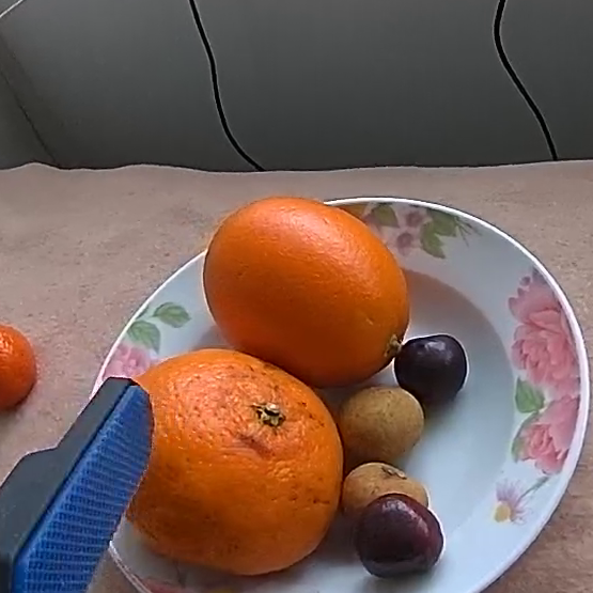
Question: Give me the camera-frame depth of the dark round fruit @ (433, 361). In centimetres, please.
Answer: About 22cm

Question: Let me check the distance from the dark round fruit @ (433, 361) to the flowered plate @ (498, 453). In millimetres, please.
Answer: About 40mm

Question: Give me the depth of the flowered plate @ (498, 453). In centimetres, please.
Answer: About 20cm

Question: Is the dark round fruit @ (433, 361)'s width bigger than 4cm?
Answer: No

